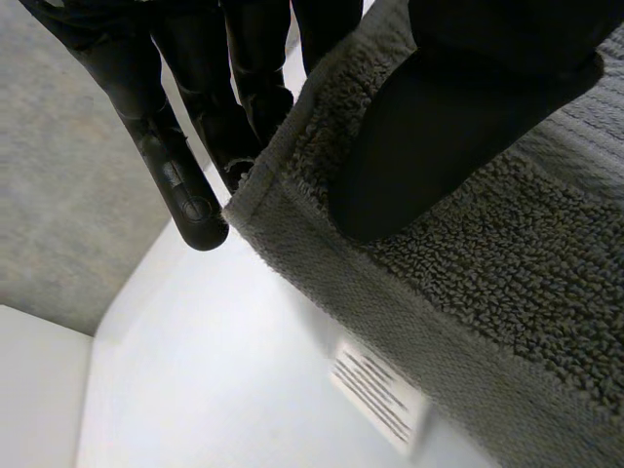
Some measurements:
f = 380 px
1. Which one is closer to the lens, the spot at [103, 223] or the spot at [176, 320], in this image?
The spot at [176, 320]
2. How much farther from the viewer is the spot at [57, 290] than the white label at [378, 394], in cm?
Around 38.9 cm
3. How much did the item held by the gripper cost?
The photo can't show its price.
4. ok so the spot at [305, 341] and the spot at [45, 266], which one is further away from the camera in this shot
The spot at [45, 266]
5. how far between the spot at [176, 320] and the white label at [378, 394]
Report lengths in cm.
Around 24.9 cm
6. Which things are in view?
Black robot fingers, a grey towel, a white label, a white surface and a grey floor.
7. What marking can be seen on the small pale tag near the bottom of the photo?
It has several dark lines that look like blurry print.
